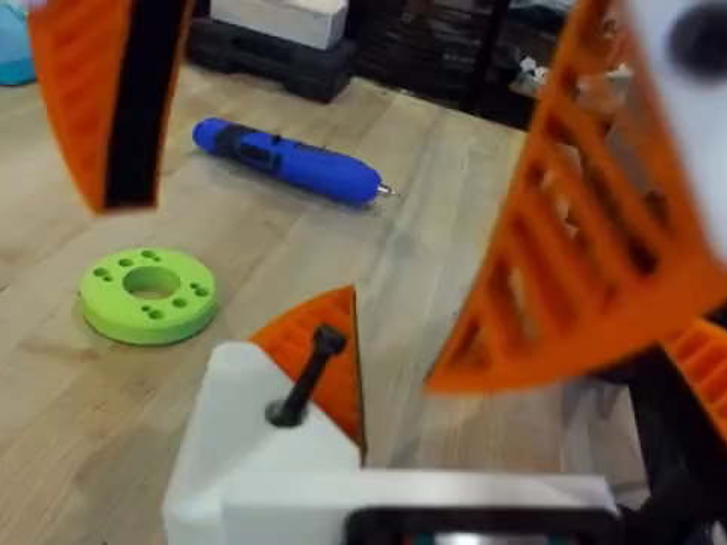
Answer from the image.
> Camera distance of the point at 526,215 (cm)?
Somewhere near 11.4 cm.
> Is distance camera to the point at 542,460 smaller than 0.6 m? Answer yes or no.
yes
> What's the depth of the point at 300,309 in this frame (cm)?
Maybe 15.3 cm.
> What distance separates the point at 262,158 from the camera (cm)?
Maybe 58.4 cm.
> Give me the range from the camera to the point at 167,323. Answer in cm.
That's 35.9 cm.
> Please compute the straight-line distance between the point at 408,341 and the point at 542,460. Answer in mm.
Roughly 128 mm.
